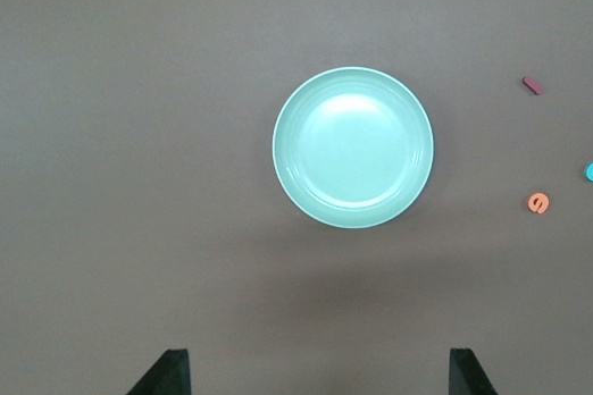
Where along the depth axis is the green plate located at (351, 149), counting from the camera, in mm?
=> 558 mm
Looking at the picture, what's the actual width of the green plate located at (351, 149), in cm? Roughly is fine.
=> 20 cm
